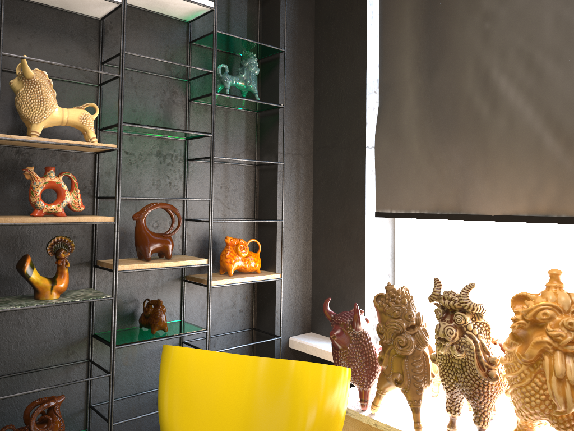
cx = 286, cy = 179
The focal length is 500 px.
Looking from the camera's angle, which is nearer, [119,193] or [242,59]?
[119,193]

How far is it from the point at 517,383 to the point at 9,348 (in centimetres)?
204

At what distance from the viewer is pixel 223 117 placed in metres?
2.97

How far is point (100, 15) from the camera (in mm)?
2446

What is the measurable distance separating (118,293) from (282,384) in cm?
132

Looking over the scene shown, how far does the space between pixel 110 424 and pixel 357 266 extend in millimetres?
1491

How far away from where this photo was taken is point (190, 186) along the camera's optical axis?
281cm

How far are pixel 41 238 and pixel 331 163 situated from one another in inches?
65.2

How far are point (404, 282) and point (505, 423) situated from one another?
3.72 ft

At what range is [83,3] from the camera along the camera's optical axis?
7.54 ft

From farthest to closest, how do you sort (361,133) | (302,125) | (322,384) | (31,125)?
(302,125)
(361,133)
(31,125)
(322,384)

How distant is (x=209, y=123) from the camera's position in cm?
290

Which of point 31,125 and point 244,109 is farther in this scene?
point 244,109

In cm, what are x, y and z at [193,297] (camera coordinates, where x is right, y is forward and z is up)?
(-53, 280, -67)

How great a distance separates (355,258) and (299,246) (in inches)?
15.0

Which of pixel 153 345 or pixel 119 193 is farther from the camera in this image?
pixel 153 345

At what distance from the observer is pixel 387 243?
2.97 m

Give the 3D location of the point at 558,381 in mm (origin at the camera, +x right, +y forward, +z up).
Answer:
(762, 1391, -567)

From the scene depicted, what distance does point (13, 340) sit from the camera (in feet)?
7.21

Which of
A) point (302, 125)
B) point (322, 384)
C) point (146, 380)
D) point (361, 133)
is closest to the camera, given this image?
point (322, 384)

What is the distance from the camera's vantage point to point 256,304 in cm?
309

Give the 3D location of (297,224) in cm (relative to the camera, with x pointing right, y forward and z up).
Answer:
(6, 309, -28)

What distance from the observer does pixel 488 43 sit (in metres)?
2.32
